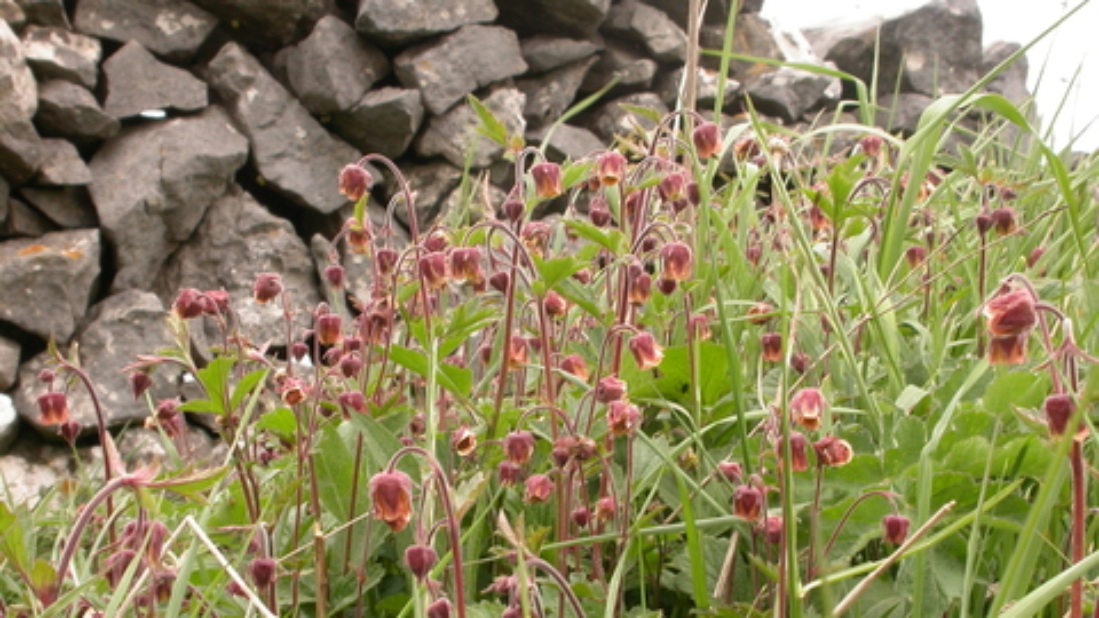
At its longest, the small stone at column 459, row 65 measures roughly 0.2m.
The camera's distance to the gray limestone rock at column 161, row 188 comes out to 2.3m.
Lengthwise, the gray limestone rock at column 161, row 188 comes in at around 0.3m.
Along the camera's viewing axis, the small stone at column 459, row 65 is 2.6m out.
